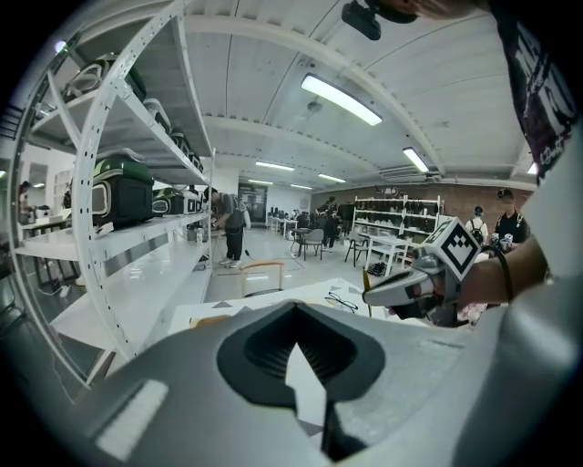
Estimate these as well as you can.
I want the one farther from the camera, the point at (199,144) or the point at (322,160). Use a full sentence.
Between the point at (199,144) and the point at (322,160), the greater distance from the camera belongs to the point at (322,160).
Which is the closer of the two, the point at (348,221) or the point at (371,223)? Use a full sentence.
Of the point at (348,221) and the point at (371,223), nearest the camera position is the point at (371,223).
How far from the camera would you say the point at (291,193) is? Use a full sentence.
The point at (291,193) has a depth from the camera of 480 centimeters.
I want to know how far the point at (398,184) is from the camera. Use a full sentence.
The point at (398,184) is at a depth of 368 centimeters.
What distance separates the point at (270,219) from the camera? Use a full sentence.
Along the camera's viewing axis, the point at (270,219) is 501 centimeters out.
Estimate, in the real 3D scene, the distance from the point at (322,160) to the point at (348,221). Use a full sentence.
Measured point to point, the point at (322,160) and the point at (348,221) are 245 centimeters apart.
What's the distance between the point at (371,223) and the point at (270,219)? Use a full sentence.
A string stretched from the point at (371,223) to the point at (270,219) would measure 359 centimeters.
